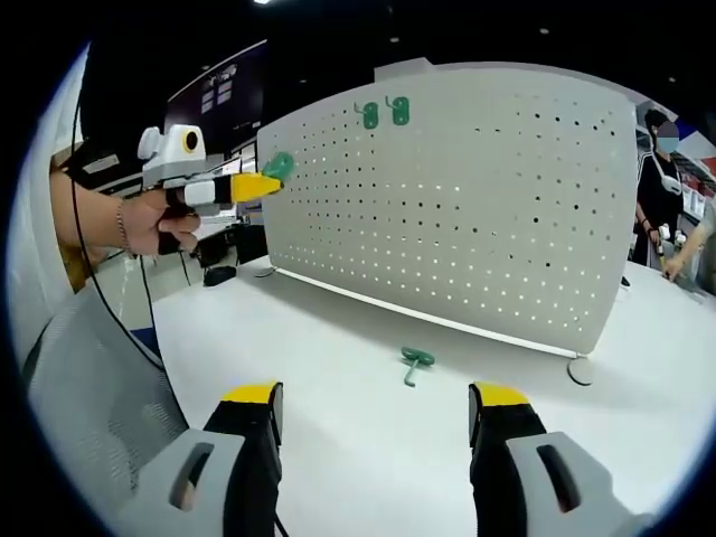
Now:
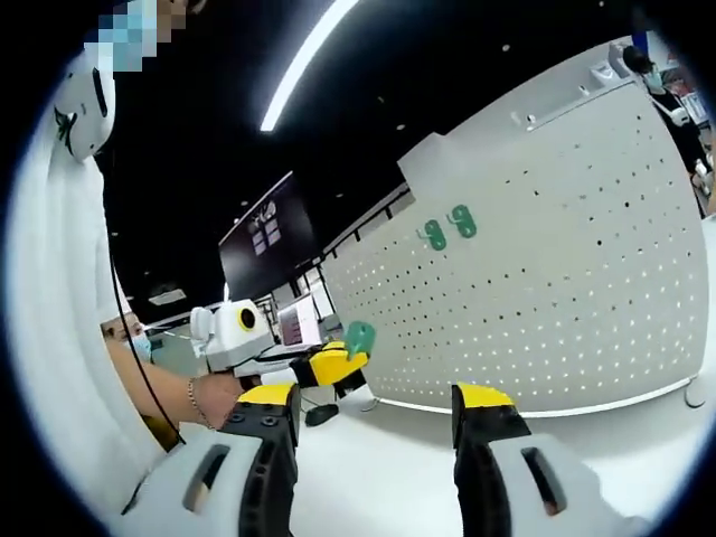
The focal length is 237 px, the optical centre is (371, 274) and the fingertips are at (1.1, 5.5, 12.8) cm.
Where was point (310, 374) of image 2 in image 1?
[227, 189]
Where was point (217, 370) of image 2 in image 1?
[150, 187]
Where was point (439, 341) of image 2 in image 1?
[342, 214]
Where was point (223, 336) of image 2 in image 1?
[166, 152]
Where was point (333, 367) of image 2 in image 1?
[248, 187]
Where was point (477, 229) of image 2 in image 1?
[409, 120]
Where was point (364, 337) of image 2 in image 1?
[282, 166]
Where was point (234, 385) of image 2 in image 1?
[161, 198]
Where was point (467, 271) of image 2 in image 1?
[388, 153]
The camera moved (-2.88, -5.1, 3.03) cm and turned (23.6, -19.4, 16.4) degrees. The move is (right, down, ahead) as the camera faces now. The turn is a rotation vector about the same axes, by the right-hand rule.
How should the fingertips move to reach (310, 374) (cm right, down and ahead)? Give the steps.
Same point in image 1: (227, 189)
Lens distortion: too large to triangulate
Depth by eye: about 18.7 cm
Right of the camera: about -5.3 cm
Down from the camera: about 8.6 cm
From the fingertips = (right, down, depth) - fingertips = (-5.3, 8.6, 18.7) - (1.1, 5.5, 12.8) = (-6.4, 3.1, 5.9) cm
Between the fingers? no
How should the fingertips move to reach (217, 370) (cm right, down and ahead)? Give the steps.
Same point in image 1: (150, 187)
Lens distortion: too large to triangulate
Depth by eye: about 19.9 cm
Right of the camera: about -16.5 cm
Down from the camera: about 10.3 cm
From the fingertips = (right, down, depth) - fingertips = (-16.5, 10.3, 19.9) - (1.1, 5.5, 12.8) = (-17.6, 4.8, 7.1) cm
Between the fingers? no
